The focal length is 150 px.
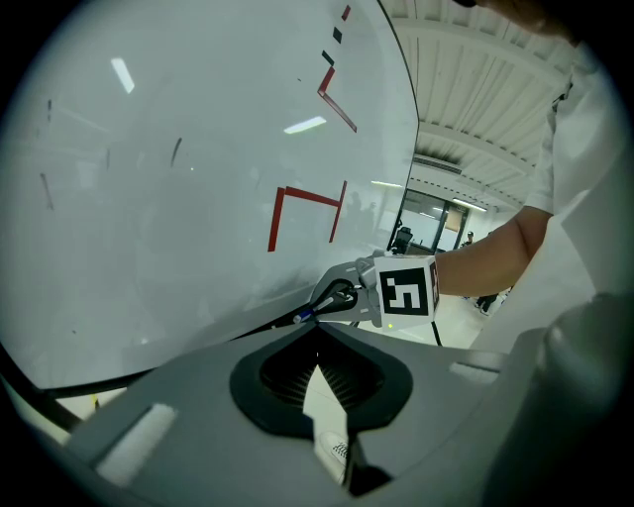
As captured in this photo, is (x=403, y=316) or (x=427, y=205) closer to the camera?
(x=403, y=316)

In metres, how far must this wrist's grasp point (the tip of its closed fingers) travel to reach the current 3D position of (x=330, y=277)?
0.131

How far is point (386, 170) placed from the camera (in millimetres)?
408

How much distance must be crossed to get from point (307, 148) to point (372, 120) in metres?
0.224

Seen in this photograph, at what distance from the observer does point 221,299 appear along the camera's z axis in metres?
0.153

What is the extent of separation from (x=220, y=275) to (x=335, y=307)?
17.6 centimetres

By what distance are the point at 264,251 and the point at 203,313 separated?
0.341ft

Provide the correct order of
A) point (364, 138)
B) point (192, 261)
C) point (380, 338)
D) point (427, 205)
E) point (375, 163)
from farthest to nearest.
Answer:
point (427, 205), point (375, 163), point (364, 138), point (192, 261), point (380, 338)

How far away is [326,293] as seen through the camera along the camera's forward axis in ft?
0.807

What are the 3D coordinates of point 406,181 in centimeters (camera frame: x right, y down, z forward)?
(48.7, -38.5, 70.0)

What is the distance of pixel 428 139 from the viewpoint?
5.825ft

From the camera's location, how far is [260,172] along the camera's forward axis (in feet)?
0.451

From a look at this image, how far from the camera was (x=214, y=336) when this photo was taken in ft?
0.514

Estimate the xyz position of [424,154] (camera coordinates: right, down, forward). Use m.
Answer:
(2.101, -1.909, 2.252)

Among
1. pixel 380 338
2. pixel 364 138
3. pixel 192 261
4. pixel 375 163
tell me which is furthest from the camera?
pixel 375 163

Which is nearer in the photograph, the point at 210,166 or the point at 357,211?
the point at 210,166

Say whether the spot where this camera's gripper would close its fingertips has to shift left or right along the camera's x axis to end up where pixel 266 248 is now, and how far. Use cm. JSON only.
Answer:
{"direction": "left", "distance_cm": 7.1}

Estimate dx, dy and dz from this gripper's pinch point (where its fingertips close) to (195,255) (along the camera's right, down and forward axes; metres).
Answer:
(-0.121, -0.050, 0.007)

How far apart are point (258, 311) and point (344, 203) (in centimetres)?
24.8

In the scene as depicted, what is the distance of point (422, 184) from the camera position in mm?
3213

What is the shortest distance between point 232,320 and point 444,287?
1.096 feet

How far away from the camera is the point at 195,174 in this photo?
9.3 cm

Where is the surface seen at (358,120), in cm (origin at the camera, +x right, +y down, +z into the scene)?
(7.6, -24.6, 22.0)

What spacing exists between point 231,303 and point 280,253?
9.2cm

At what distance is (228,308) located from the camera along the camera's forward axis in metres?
0.164

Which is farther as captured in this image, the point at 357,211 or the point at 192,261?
the point at 357,211

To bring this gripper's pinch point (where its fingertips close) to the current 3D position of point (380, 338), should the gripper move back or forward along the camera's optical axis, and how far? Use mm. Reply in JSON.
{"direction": "back", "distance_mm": 29}
